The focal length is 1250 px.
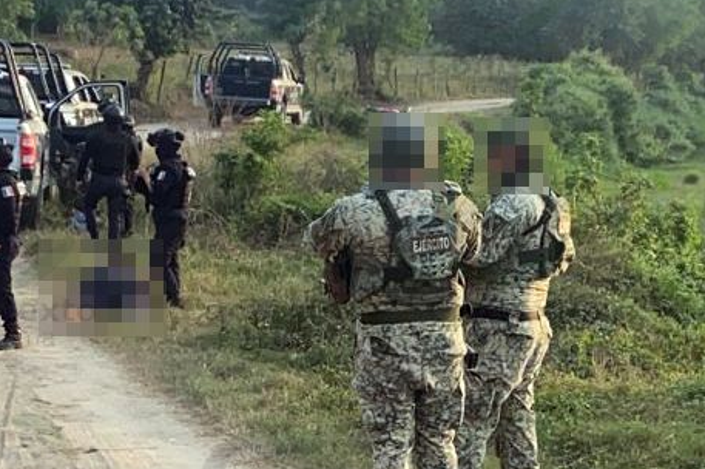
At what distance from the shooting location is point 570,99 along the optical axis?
2859cm

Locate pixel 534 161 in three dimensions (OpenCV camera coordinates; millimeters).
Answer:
(769, -309, 5406)

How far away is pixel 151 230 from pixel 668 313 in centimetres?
456

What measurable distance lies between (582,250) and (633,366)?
2.16 meters

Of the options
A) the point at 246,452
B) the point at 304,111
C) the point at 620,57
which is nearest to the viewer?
the point at 246,452

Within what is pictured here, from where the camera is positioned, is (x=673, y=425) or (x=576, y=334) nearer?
(x=673, y=425)

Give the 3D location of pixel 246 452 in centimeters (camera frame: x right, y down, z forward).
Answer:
(-56, 116, 656)

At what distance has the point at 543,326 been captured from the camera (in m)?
5.56

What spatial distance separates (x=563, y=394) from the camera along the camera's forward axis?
7.92 metres

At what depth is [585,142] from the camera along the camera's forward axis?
17.9 m

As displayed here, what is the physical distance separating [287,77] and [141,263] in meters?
18.9

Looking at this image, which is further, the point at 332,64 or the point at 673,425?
the point at 332,64

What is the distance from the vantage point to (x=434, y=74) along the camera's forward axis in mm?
48080

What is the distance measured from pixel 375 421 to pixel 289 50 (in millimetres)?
39838

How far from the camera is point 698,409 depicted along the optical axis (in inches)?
292

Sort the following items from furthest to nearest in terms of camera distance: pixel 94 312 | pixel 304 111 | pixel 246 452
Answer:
pixel 304 111, pixel 94 312, pixel 246 452

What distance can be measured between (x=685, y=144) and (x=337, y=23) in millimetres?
12376

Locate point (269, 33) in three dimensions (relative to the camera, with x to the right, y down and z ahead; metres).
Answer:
(-2.89, -6.95, 43.59)

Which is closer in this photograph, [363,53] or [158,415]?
[158,415]

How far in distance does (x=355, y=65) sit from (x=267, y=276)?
34.4m

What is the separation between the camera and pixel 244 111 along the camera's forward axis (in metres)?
25.0

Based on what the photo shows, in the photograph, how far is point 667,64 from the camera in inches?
2116

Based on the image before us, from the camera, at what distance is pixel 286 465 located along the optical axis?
6314 millimetres
